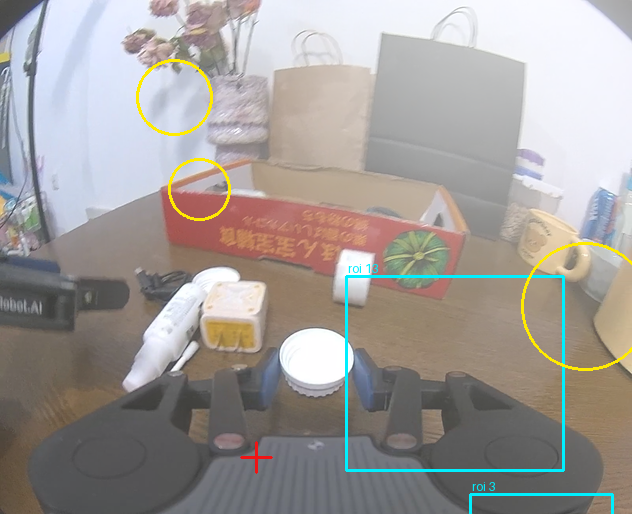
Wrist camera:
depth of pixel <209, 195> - 11 inches
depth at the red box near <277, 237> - 11 inches
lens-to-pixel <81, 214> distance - 40 inches
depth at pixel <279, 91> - 20 inches
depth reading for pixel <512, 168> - 15 inches
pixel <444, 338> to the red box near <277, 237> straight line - 7 inches
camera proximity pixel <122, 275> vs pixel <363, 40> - pixel <122, 275>
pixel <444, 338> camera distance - 9 inches
